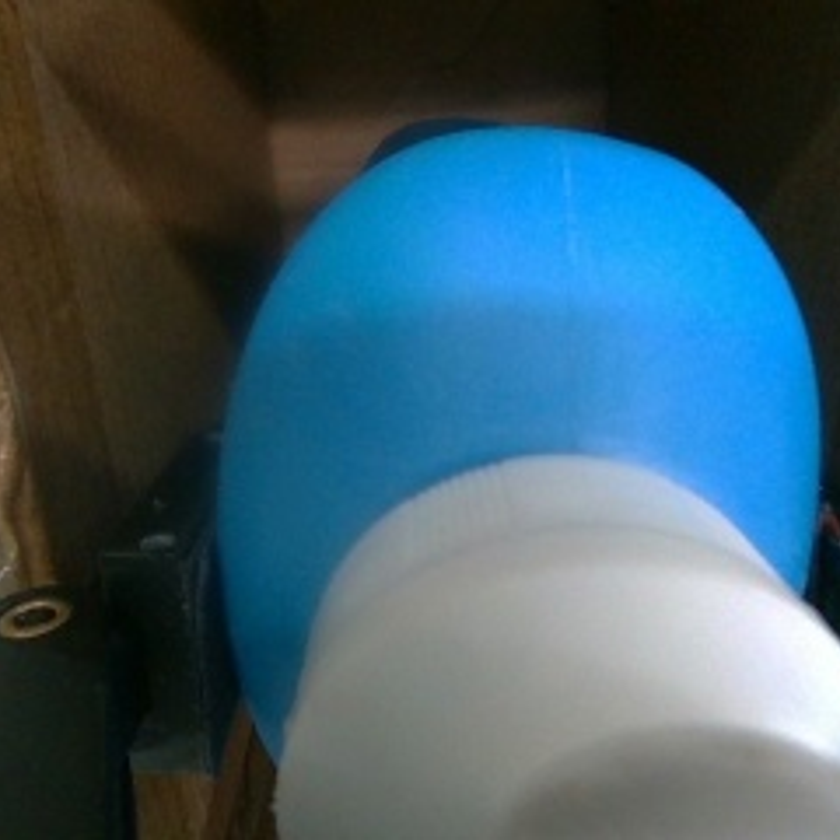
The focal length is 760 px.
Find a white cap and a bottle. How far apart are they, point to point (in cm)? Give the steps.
White cap: pixel (575, 677), depth ≈ 4.5 cm
Bottle: pixel (526, 435), depth ≈ 6.8 cm
Offset across the image ≈ 1.4 cm
Depth offset = 6.8 - 4.5 = 2.3 cm
Total distance = √(offset across the image² + depth offset²) = √(1.4² + 2.3²) = 2.7 cm
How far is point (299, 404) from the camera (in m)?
0.072
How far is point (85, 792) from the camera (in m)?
0.052
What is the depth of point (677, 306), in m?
0.070
